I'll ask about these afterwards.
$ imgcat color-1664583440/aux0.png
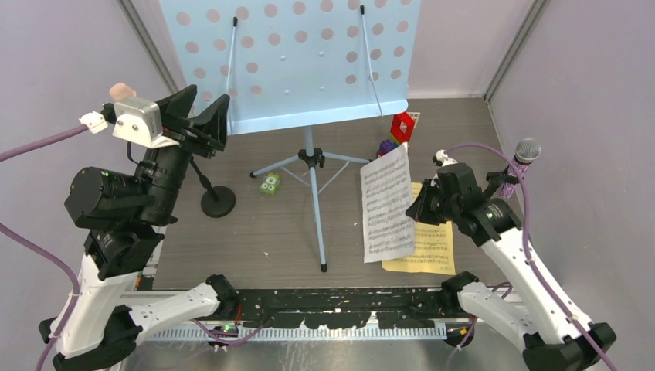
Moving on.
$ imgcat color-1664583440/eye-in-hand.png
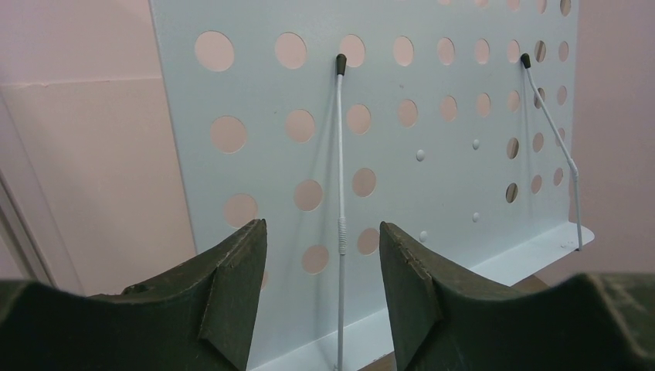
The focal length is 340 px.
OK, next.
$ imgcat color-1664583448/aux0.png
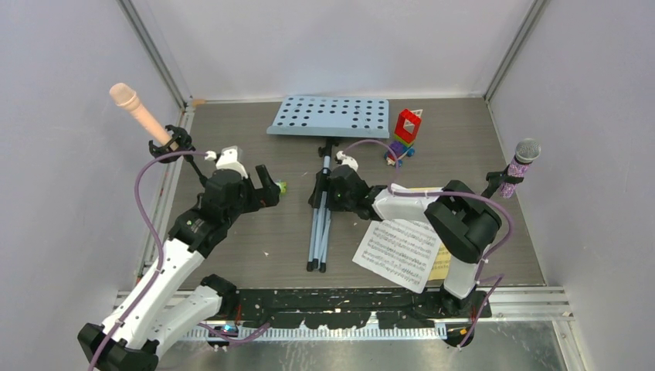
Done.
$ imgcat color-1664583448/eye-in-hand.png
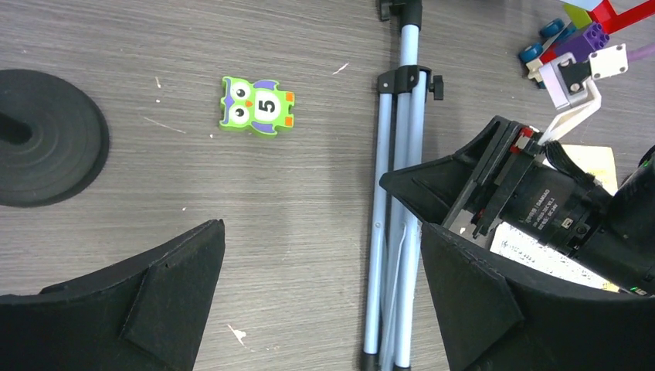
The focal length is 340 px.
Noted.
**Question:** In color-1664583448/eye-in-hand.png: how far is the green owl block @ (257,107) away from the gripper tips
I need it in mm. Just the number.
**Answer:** 202

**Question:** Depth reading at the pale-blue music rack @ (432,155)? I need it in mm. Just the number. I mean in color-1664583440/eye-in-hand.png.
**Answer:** 253

